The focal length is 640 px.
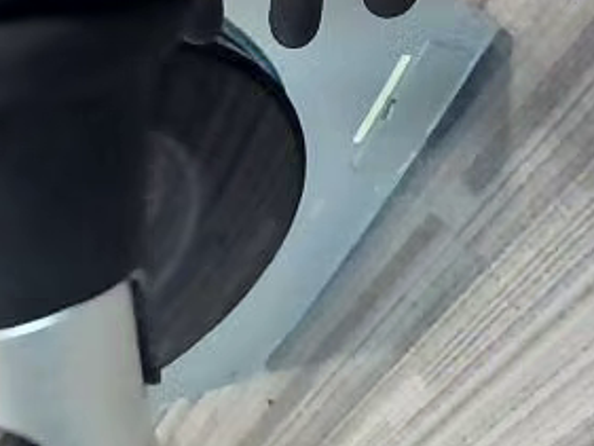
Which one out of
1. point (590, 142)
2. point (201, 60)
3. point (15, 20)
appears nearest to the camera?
point (15, 20)

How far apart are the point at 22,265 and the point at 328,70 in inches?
21.21

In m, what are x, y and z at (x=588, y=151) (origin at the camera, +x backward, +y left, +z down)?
(-0.655, -0.273, -0.070)

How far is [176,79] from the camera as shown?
1.367 feet

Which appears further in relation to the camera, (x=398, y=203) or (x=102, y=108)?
(x=398, y=203)

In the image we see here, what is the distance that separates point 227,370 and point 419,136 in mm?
407

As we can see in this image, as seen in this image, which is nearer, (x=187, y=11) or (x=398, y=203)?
(x=187, y=11)

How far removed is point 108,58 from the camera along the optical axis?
0.213 feet

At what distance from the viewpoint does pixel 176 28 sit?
0.238 feet

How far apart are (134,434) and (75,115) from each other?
0.041m

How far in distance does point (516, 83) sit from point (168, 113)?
0.412m

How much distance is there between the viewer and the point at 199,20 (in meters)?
0.159

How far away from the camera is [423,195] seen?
0.769 meters

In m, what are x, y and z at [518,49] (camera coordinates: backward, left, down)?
(-0.688, -0.223, -0.179)

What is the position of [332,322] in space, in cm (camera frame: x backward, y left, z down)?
(-87.0, -4.4, 12.9)

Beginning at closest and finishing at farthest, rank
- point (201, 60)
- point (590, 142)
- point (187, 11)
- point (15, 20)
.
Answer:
point (15, 20) < point (187, 11) < point (201, 60) < point (590, 142)

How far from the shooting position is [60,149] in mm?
61

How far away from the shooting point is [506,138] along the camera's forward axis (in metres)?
0.704

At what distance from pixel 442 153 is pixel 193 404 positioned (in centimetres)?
59.9

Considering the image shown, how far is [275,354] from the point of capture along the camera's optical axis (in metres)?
0.942

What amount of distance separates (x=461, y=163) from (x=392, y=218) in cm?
11.0

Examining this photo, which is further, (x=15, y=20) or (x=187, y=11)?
(x=187, y=11)

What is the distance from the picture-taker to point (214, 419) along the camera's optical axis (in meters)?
1.039
